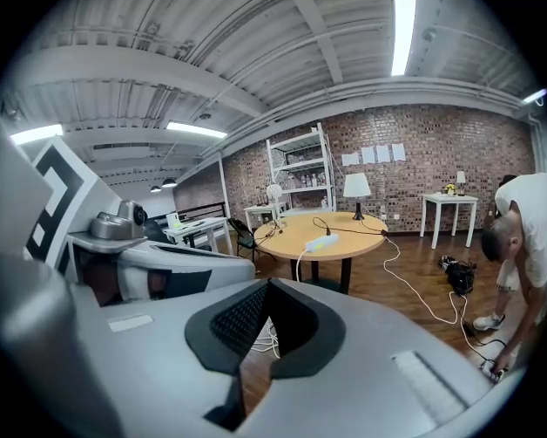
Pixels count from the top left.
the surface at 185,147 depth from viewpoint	3.24 m
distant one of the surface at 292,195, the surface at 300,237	the surface at 292,195
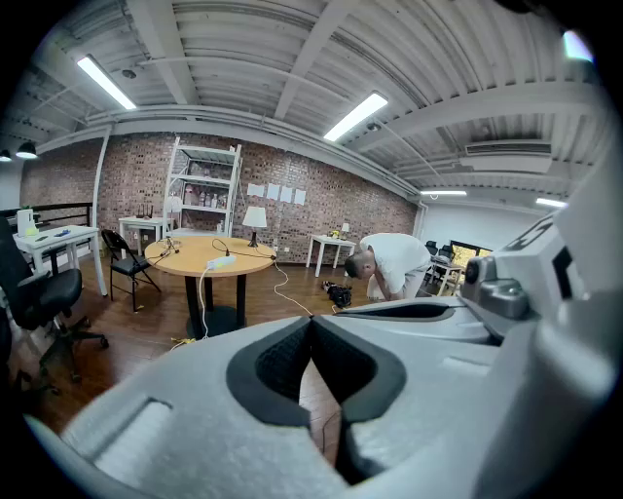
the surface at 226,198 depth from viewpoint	2.01 m
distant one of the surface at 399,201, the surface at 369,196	the surface at 399,201
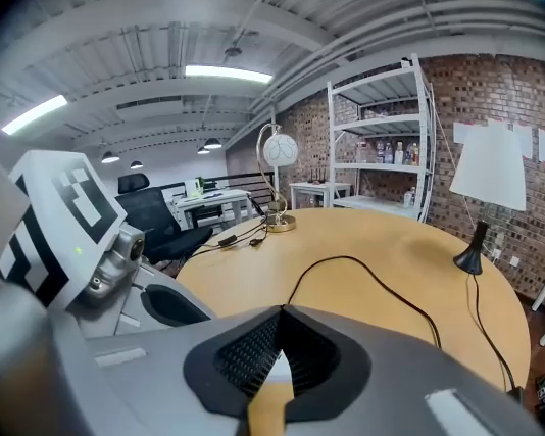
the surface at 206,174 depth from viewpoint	6.03 m
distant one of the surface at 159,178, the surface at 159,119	the surface at 159,178
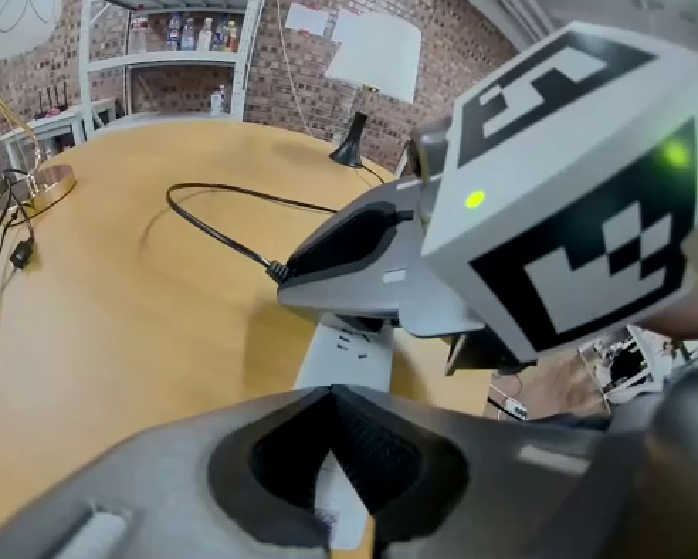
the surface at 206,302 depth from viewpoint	0.15 m
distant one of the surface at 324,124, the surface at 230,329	the surface at 324,124
